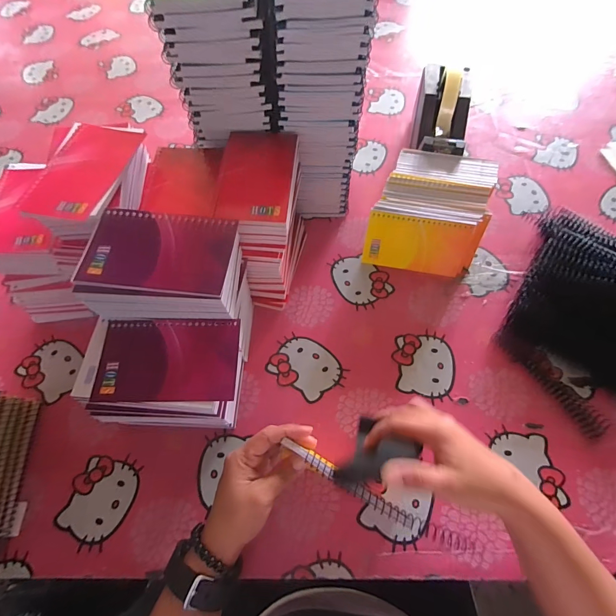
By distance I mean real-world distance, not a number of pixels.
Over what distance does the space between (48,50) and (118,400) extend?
0.889 meters

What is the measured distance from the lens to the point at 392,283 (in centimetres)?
48.7

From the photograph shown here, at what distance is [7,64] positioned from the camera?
2.484ft

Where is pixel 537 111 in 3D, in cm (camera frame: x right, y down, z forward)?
(41.4, -35.5, 63.7)

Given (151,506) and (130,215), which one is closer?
(130,215)

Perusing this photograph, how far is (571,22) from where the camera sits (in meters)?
0.818

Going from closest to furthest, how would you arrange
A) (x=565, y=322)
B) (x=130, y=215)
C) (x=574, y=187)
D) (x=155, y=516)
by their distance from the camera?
(x=130, y=215) < (x=155, y=516) < (x=565, y=322) < (x=574, y=187)

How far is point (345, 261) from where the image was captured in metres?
0.508

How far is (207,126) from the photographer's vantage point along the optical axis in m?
0.412

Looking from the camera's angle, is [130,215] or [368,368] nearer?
[130,215]

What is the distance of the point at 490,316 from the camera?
0.459m

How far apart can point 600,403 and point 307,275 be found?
384mm

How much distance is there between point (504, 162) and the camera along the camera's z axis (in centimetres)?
58.2

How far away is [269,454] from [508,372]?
0.300 meters

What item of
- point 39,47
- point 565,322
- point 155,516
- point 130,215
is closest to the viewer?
point 130,215

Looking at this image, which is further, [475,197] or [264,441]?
[475,197]

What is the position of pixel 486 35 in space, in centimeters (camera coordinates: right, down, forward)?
(39.6, -60.2, 78.3)

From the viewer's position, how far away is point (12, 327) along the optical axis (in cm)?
47.3

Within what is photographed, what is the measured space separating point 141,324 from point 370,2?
36.3cm

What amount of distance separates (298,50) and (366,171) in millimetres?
262

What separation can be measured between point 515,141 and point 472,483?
22.88 inches

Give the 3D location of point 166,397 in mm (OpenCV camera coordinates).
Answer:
(-128, 81, 317)

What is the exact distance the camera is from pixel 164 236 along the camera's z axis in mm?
320
